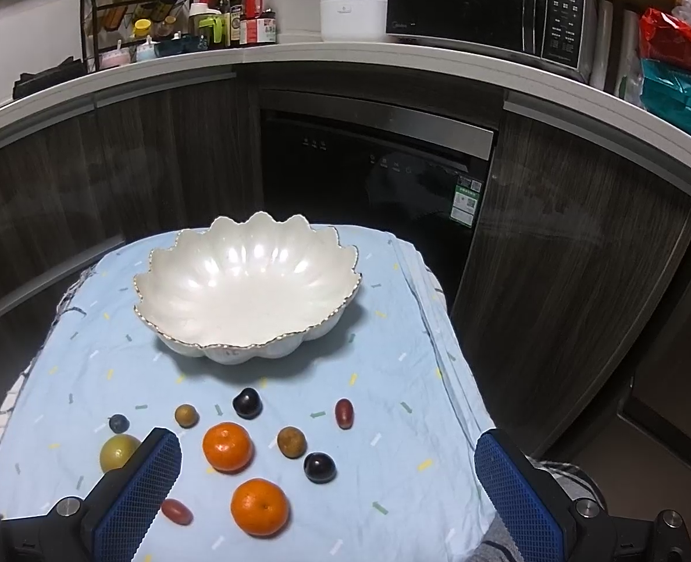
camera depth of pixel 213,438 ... 26.8cm.
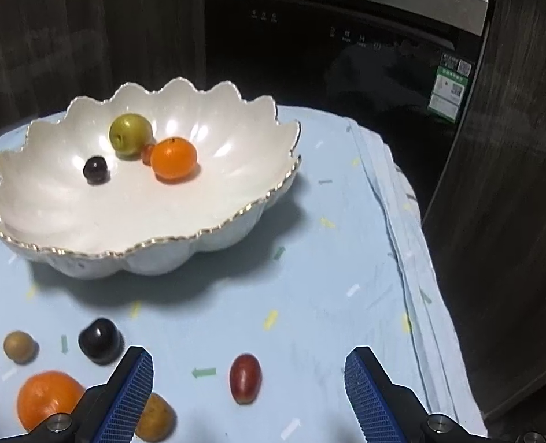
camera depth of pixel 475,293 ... 48.0cm.
